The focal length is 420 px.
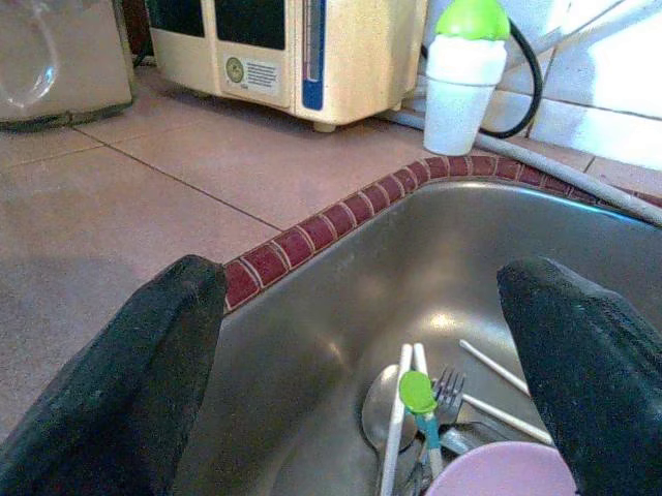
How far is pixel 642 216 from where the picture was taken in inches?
10.22

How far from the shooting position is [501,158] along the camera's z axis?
0.312 metres

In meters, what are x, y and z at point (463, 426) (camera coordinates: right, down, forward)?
(0.090, 0.121, 0.276)

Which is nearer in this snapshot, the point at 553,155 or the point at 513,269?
the point at 513,269

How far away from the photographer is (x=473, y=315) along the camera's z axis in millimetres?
324

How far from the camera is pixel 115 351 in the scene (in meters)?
0.062

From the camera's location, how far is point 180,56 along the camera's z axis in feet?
1.170

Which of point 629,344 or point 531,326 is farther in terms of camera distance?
point 531,326

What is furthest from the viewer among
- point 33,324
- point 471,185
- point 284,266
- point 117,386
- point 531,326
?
point 471,185

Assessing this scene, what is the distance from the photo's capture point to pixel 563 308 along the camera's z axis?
76 mm

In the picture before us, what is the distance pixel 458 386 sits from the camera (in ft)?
0.986

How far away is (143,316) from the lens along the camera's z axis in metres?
0.068

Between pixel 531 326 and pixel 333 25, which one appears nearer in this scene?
pixel 531 326

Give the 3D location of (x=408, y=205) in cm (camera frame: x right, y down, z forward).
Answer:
(5.4, -2.7, 28.4)

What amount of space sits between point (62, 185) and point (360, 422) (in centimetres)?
23.7

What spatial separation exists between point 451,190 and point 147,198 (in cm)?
20.3

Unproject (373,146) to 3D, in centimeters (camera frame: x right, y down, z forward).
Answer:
(3.5, -7.7, 32.3)

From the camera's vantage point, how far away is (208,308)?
3.31 inches

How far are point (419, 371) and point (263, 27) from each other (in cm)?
26.3

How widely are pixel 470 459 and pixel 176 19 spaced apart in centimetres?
37.8

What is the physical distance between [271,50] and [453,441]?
0.957 feet

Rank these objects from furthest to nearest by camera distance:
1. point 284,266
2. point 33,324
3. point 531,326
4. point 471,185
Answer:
point 471,185, point 284,266, point 33,324, point 531,326
